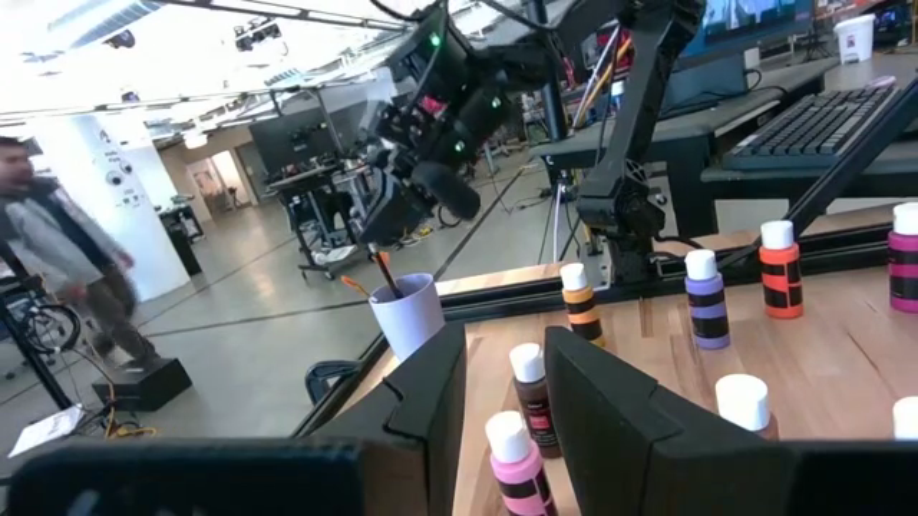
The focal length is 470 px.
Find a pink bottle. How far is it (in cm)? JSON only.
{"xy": [514, 456], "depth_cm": 29.9}
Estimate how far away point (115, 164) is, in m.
4.776
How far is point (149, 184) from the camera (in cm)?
517.2
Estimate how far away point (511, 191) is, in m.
5.054
